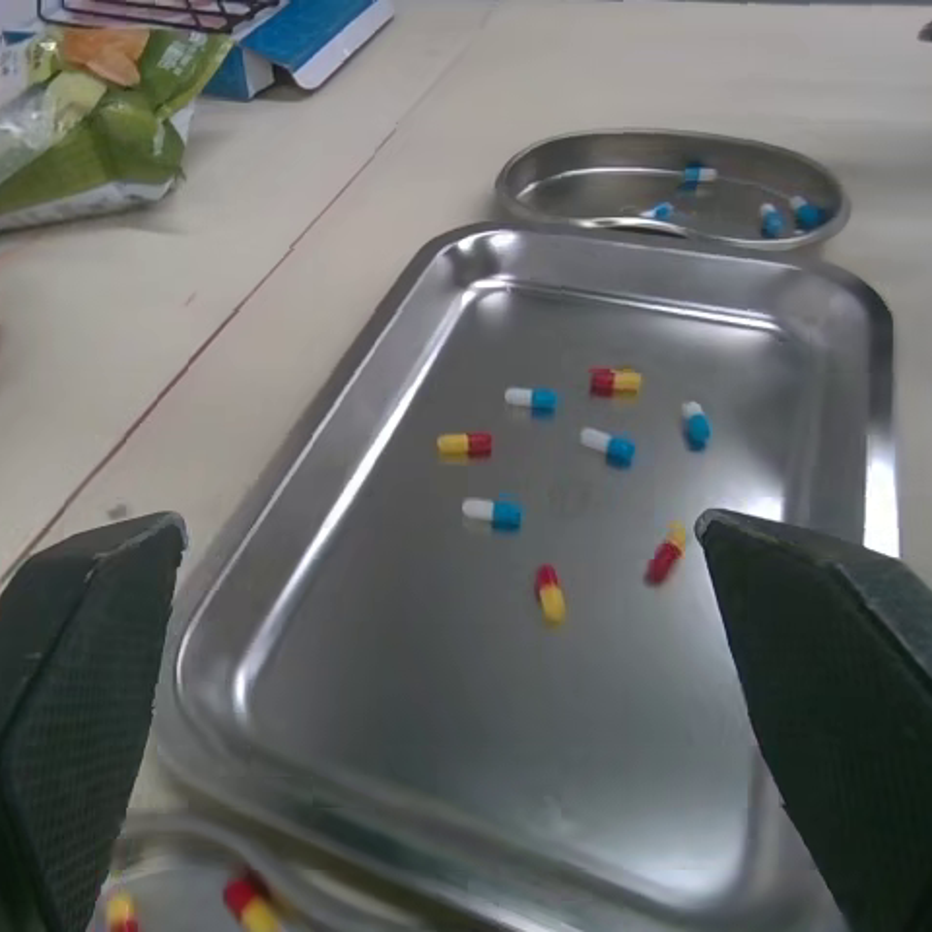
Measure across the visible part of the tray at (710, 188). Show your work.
Actual size ≈ 17.7 cm
Edge pixels: (508, 164), (849, 206)
Size in pixels = √((849 - 508)² + (206 - 164)²) = 344 px
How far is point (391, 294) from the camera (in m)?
0.36
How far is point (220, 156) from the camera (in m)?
0.53
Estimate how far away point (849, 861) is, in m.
0.07
